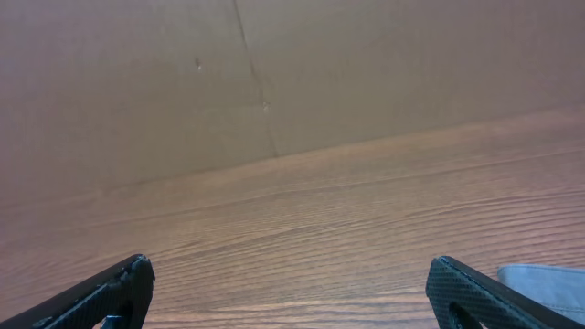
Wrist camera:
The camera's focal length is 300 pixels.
lateral move to align with the grey cloth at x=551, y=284:
Right by 21.5 cm
forward gripper travel left to the grey cloth:
10.9 cm
